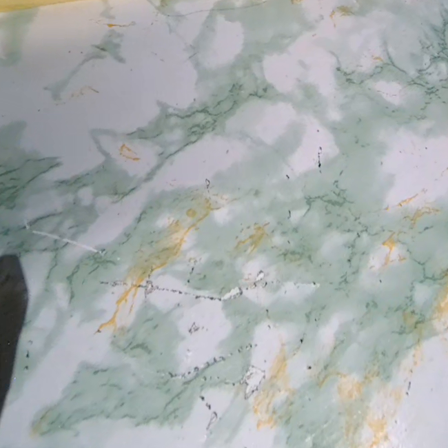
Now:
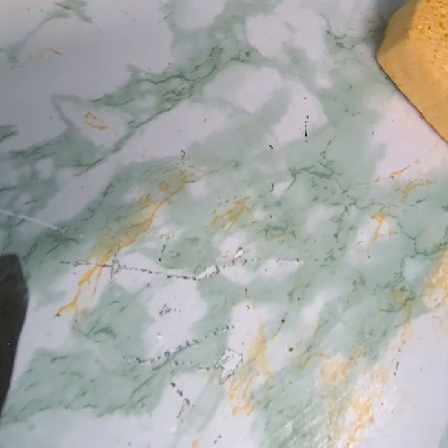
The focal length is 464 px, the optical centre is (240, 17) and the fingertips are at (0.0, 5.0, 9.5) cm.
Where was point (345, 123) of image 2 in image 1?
[356, 154]
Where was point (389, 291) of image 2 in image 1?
[400, 314]
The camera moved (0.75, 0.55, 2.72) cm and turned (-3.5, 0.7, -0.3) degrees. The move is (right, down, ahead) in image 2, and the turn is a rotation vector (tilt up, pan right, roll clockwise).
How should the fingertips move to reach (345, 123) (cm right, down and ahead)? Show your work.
Match in image 1: (356, 154)
Lens distortion: small
Corrected for the turn = (356, 154) rotated by (3.5, -0.7, 0.3) degrees = (348, 124)
Parallax in x = 348 - 345 = 3 px, too small to triangulate
Estimated depth: about 28.5 cm
Right of the camera: about 6.4 cm
Down from the camera: about 6.1 cm
Offset = (right, down, depth) - fingertips = (6.4, 6.1, 28.5) - (0.0, 5.0, 9.5) = (6.4, 1.1, 19.0) cm
Would the fingertips close on that exact spot? no
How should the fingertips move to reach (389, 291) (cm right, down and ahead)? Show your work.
Match in image 1: (400, 314)
Lens distortion: small, but non-square pixels can throw off triangulation
Estimated depth: about 25.5 cm
Right of the camera: about 8.2 cm
Down from the camera: about 14.2 cm
Offset = (right, down, depth) - fingertips = (8.2, 14.2, 25.5) - (0.0, 5.0, 9.5) = (8.2, 9.2, 16.0) cm
Would the fingertips close on that exact spot? no
